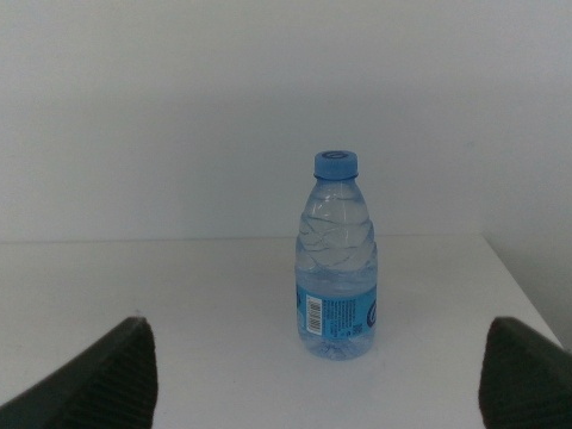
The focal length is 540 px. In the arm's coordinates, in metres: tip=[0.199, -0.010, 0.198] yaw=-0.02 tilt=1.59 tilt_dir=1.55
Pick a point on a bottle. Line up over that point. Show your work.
Bottle: at (337, 257)
Going straight down, the gripper lands: below the picture
Gap right in the picture ≈ 0.025 m
Gap up in the picture ≈ 0.263 m
Picture right, in the arm's axes = (cos(yaw), sin(yaw)) = (cos(-0.02), sin(-0.02)) = (1.000, -0.020)
Picture up, in the arm's axes = (-sin(yaw), cos(yaw)) = (0.020, 1.000)
Move = gap right × picture right + gap up × picture up = 0.025 × (1.000, -0.020) + 0.263 × (0.020, 1.000) = (0.030, 0.263) m
Goal = tip + move = (0.199, -0.010) + (0.030, 0.263) = (0.229, 0.253) m
Length of the move = √(0.030² + 0.263²) = 0.265 m
Already lined up (within 0.02 m)? 0.265 ≥ 0.02, so no
